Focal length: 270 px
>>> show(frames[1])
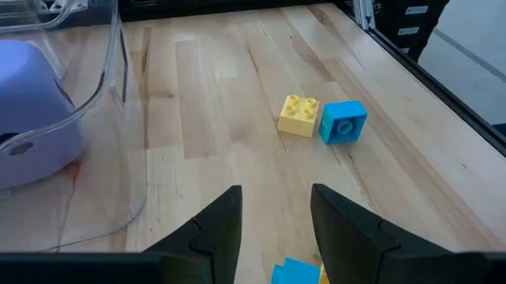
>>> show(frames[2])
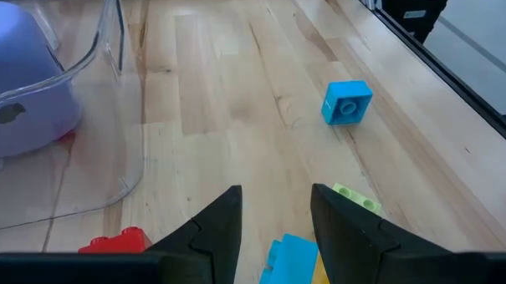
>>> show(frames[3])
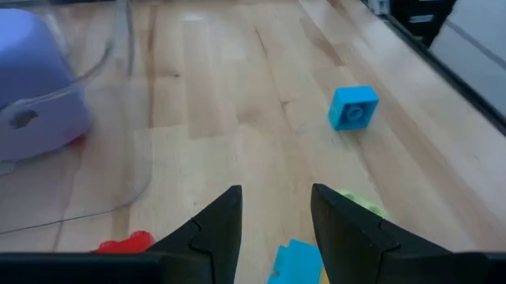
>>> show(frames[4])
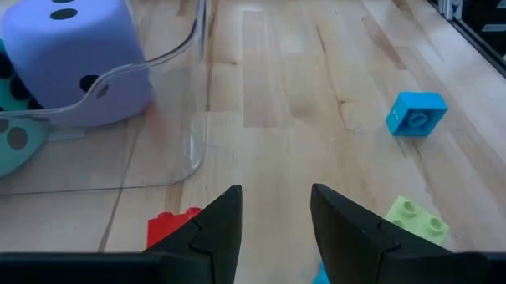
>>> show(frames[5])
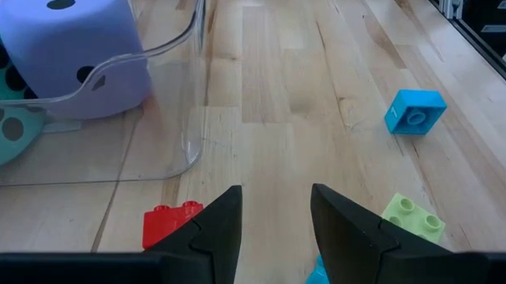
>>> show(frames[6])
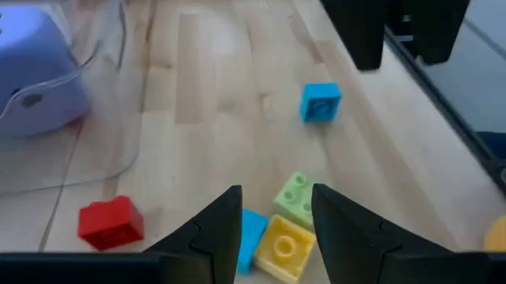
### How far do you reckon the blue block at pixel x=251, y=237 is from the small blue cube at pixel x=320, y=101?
Roughly 14 centimetres in a straight line.

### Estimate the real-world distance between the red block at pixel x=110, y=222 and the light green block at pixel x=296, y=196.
Approximately 12 centimetres.

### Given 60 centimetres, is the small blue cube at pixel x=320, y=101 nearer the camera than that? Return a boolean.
True

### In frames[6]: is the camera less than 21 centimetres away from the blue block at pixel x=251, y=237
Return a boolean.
True

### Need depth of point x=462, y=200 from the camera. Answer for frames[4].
19 centimetres or so.

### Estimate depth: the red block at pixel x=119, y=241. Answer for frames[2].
The camera is 14 centimetres from the red block at pixel x=119, y=241.

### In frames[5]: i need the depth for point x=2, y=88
Around 18 centimetres.

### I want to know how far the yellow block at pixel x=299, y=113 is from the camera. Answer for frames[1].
I'd estimate 24 centimetres.

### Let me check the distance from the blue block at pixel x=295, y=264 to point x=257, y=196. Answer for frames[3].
Close to 7 centimetres.

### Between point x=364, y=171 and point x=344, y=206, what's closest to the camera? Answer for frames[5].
I'd say point x=344, y=206.

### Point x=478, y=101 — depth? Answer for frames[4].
It's roughly 26 centimetres from the lens.

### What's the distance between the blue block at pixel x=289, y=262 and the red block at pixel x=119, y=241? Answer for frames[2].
That's roughly 9 centimetres.

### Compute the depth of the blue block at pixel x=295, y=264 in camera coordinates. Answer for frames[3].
Its depth is about 14 centimetres.

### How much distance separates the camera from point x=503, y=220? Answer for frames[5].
Roughly 18 centimetres from the viewpoint.

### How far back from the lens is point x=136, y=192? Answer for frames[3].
Approximately 20 centimetres.

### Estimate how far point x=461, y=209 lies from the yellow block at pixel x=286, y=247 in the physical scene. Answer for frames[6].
15 centimetres

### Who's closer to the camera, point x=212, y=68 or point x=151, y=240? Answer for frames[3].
It's point x=151, y=240.

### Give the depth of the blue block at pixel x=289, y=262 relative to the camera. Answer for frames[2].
I'd estimate 13 centimetres.

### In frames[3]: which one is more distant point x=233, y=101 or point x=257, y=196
Point x=233, y=101 sits farther back.

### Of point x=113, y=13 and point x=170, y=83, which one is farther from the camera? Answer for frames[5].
Point x=170, y=83, by depth.

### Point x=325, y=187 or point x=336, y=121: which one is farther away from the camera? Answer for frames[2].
Point x=336, y=121, I'd say.

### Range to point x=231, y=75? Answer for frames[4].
It's about 28 centimetres away.

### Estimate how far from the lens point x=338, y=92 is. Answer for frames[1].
Its depth is about 30 centimetres.

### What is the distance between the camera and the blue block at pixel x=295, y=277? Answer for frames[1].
Around 14 centimetres.

